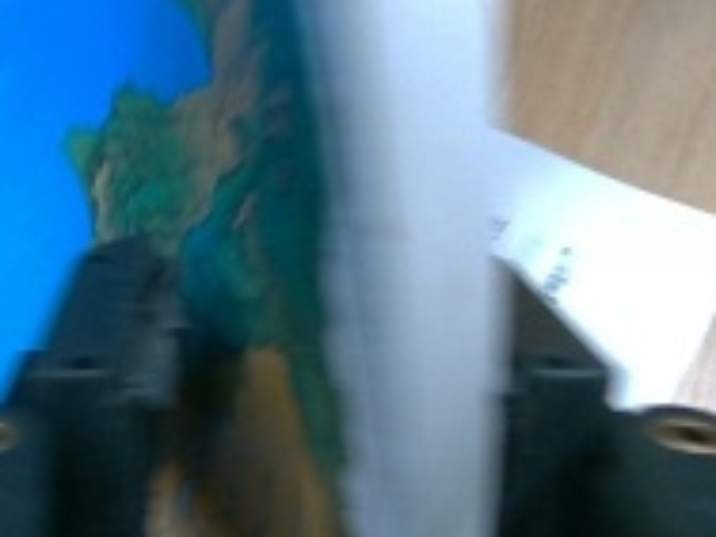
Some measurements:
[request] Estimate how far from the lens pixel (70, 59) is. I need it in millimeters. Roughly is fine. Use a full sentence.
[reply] Pixel (70, 59) sits 144 mm from the camera.
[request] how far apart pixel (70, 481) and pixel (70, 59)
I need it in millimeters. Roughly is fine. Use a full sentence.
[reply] Taking depth into account, pixel (70, 481) and pixel (70, 59) are 93 mm apart.
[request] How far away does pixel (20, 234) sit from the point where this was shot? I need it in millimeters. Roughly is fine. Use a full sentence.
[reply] The image puts pixel (20, 234) at a depth of 120 mm.
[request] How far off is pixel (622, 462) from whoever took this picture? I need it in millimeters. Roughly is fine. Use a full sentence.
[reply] Pixel (622, 462) appears at a camera distance of 72 mm.
